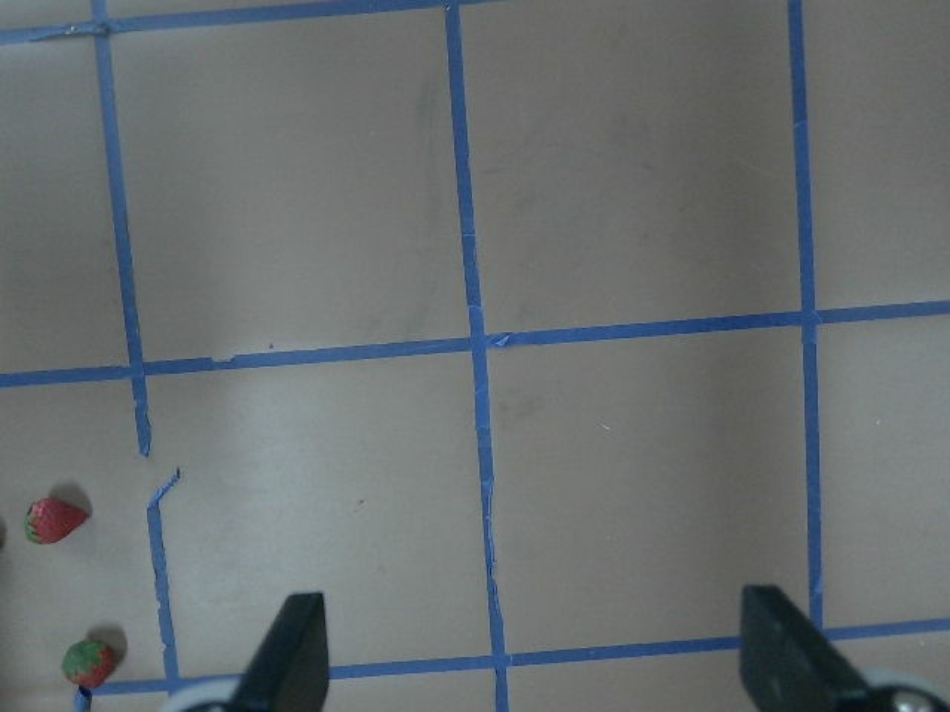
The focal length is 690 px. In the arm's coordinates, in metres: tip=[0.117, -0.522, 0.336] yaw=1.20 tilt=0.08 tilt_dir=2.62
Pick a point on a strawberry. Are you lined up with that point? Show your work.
Strawberry: pixel (51, 518)
Where the gripper would land: (494, 428)
Offset right in the image ≈ -0.307 m
Offset up in the image ≈ -0.054 m
Image right, in the arm's axes = (cos(yaw), sin(yaw)) = (cos(1.20), sin(1.20)) = (0.362, 0.932)
Image up, in the arm's axes = (-sin(yaw), cos(yaw)) = (-0.932, 0.362)
Move = offset right × image right + offset up × image up = -0.307 × (0.362, 0.932) + (-0.054) × (-0.932, 0.362) = (-0.061, -0.306) m
New position = tip + move = (0.117, -0.522) + (-0.061, -0.306) = (0.056, -0.828) m
Length of the move = √((-0.061)² + (-0.306)²) = 0.312 m
Lined up (within 0.02 m)? 0.312 ≥ 0.02, so no
